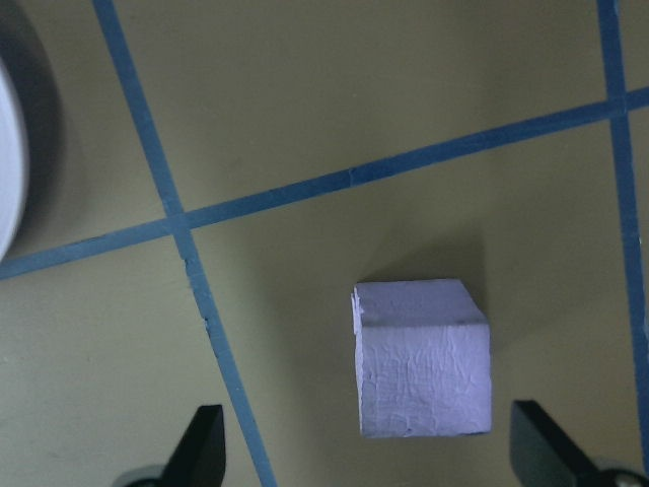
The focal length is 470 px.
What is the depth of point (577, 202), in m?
0.253
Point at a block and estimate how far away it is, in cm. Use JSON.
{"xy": [422, 358], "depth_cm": 21.2}
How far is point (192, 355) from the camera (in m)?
0.277
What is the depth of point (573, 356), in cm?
27.7
